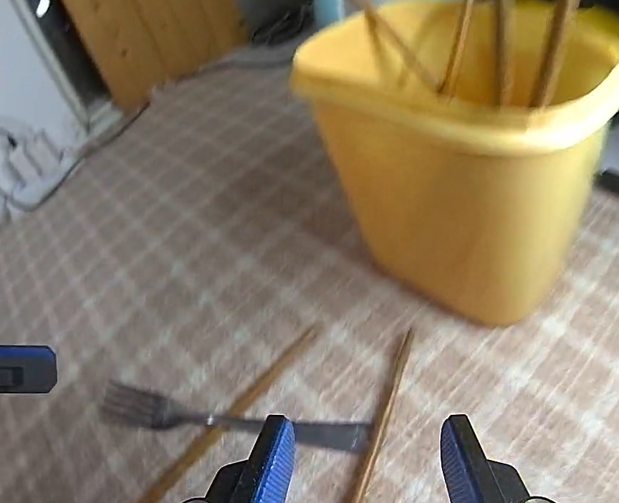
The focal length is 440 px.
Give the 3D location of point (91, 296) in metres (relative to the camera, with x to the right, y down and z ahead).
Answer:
(-0.192, 0.033, 0.352)

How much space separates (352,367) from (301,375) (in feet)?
0.098

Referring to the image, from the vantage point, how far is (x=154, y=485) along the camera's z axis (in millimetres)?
221

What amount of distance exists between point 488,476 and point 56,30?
72.2cm

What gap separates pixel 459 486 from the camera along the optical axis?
0.282 ft

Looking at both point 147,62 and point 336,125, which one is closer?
point 336,125

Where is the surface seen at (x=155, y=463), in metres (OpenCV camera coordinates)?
(-0.096, 0.122, 0.231)

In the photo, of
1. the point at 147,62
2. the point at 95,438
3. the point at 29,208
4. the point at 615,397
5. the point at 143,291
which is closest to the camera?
the point at 615,397

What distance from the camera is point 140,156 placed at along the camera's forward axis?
494 mm

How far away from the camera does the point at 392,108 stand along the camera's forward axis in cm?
15.0

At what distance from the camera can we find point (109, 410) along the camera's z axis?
26.6cm

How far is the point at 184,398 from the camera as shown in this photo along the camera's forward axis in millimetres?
256

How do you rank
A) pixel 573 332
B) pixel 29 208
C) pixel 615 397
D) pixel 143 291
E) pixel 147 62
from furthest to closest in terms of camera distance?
pixel 147 62, pixel 29 208, pixel 143 291, pixel 573 332, pixel 615 397

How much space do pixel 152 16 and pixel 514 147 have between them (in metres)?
0.620

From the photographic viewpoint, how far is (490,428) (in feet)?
0.626

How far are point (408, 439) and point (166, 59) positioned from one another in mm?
627

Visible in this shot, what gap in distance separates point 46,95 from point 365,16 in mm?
527

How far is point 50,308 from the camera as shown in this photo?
364mm

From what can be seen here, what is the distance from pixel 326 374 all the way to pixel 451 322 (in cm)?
7.7

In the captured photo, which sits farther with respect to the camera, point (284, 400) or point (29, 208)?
point (29, 208)

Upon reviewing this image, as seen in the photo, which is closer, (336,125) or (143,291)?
(336,125)

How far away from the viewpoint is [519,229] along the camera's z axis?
0.163 meters

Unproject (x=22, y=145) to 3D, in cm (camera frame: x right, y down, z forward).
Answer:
(-38.5, -15.3, 48.8)
